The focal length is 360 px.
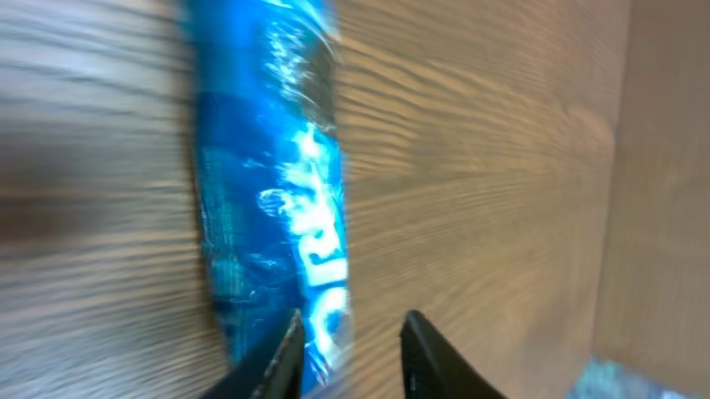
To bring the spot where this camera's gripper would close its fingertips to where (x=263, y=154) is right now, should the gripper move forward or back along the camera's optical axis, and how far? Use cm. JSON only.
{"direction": "forward", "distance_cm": 3.0}

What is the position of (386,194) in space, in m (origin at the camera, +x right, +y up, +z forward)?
(0.021, 0.002, 0.218)

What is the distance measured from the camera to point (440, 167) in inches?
10.08

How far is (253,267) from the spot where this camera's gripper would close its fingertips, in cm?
5.3

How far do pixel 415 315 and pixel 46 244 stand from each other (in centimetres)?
11.4

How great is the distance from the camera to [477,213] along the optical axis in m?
0.298

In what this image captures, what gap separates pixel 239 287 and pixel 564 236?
0.458 m

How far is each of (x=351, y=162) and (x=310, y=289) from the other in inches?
3.23

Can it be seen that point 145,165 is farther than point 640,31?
No

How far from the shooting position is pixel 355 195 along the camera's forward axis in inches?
7.90

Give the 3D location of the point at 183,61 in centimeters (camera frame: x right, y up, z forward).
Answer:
(-6.3, 5.1, 13.3)

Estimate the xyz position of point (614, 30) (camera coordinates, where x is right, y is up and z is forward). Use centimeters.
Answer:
(40.5, 25.9, 55.0)

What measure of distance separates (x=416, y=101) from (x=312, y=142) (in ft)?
0.398

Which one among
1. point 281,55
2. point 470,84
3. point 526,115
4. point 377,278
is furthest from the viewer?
point 526,115

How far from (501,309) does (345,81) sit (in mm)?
277

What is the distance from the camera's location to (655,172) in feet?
1.916

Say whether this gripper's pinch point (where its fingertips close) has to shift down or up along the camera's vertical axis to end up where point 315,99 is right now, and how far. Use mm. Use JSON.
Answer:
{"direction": "up", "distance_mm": 71}

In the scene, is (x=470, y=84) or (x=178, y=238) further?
(x=470, y=84)

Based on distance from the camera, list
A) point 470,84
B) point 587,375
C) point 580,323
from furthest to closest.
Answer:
1. point 587,375
2. point 580,323
3. point 470,84

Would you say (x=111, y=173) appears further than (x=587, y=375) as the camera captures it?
No

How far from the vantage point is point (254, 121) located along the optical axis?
4.78 inches

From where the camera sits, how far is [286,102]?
0.124m

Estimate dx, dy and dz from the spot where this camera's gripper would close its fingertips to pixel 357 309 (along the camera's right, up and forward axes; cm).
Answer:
(0.4, -3.0, 11.4)

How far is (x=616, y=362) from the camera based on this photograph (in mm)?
642

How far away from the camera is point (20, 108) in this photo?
4.10 inches

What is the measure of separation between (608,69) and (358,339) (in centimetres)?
58.7

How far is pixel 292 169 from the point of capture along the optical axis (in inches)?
5.10
